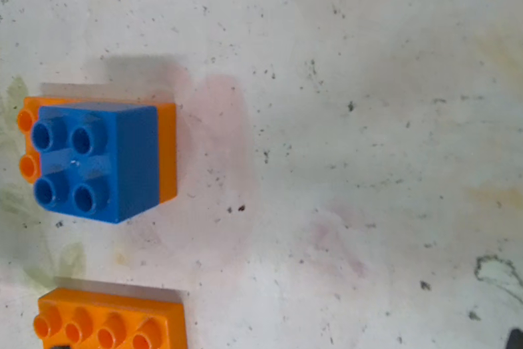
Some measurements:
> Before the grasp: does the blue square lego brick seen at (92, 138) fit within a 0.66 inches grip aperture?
no
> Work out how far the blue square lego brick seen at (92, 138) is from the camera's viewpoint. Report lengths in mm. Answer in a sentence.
Relative to the camera, the blue square lego brick seen at (92, 138) sits at a depth of 127 millimeters.
